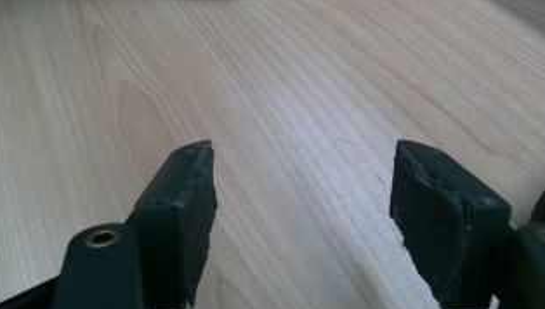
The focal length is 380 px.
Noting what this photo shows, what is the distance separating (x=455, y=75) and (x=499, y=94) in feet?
0.070

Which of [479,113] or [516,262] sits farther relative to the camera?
[479,113]

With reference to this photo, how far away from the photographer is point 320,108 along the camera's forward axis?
0.188m

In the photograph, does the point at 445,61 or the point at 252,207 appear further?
the point at 445,61

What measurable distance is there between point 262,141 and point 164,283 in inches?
4.59

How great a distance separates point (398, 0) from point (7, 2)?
0.276 m

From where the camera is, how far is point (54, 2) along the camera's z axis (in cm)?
26.6

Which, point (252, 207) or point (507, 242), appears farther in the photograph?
point (252, 207)

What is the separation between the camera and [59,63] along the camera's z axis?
9.25 inches

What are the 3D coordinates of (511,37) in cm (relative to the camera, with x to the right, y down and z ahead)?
(12.2, -6.0, 19.1)

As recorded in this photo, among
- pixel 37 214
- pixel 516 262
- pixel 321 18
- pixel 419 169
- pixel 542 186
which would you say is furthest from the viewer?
pixel 321 18

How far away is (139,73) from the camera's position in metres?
0.219

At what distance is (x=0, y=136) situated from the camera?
0.214 metres

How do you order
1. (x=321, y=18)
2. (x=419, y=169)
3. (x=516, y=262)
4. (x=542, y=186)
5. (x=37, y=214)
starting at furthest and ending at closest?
(x=321, y=18), (x=37, y=214), (x=542, y=186), (x=419, y=169), (x=516, y=262)

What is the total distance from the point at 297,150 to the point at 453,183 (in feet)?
0.345

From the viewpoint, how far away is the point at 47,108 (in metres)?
0.218

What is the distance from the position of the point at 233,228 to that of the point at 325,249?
0.041 m

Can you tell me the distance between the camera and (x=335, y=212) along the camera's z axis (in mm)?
162

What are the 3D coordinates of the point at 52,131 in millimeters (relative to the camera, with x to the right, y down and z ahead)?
(-122, -13, 209)

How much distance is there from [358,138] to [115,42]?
0.163 metres

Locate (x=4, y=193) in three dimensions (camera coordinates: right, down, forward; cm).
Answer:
(-13.8, 2.0, 19.4)

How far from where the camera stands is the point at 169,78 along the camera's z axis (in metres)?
0.213

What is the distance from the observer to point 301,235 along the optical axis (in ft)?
0.524
